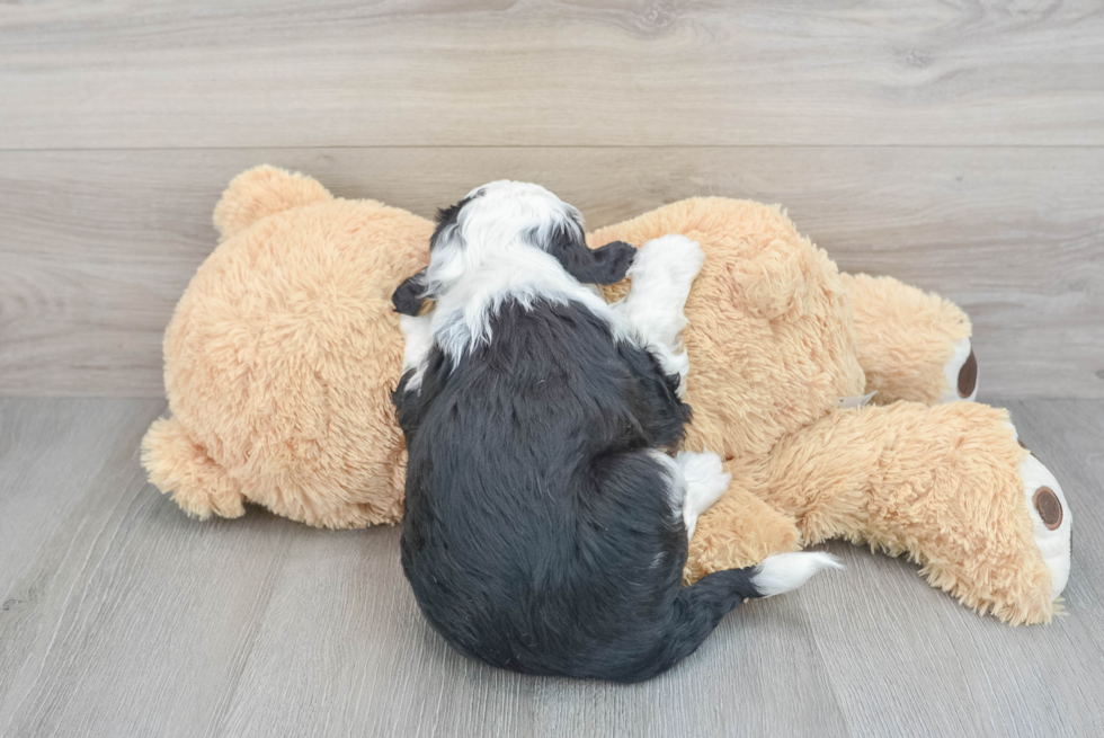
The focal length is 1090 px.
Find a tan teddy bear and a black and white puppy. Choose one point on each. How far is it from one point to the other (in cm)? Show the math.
Tan teddy bear: pixel (751, 390), depth ~ 80.0 cm
Black and white puppy: pixel (559, 448), depth ~ 69.0 cm
Difference across the image ~ 14.6 cm
Depth difference = 80.0 - 69.0 = 11.0 cm
Straight-line distance = sqrt(difference across the image**2 + depth difference**2) = sqrt(14.6**2 + 11.0**2) = 18.3 cm
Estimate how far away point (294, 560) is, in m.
0.83
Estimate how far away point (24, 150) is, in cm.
92.9
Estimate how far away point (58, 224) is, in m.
0.96
